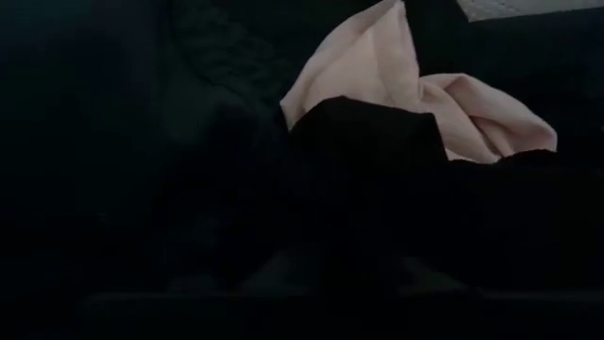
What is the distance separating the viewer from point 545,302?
0.036 meters

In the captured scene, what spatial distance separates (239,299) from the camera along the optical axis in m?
0.035

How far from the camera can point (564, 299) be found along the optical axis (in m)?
0.036

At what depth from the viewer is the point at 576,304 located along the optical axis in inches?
1.41

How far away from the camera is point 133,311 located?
0.116 ft
